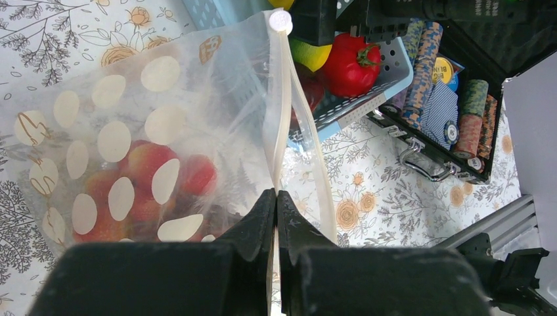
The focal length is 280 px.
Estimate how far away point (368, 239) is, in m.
0.416
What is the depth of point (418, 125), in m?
0.413
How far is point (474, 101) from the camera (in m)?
0.490
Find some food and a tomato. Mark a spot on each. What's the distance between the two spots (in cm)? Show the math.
Food: at (310, 55), depth ≈ 31.3 cm
Tomato: at (349, 72), depth ≈ 33.6 cm
Gap across the image ≈ 5.0 cm
Depth gap = 33.6 − 31.3 = 2.3 cm
Total distance = √(gap across the image² + depth gap²) = √(5.0² + 2.3²) = 5.5 cm
